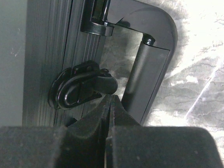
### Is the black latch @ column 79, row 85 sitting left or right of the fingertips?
left

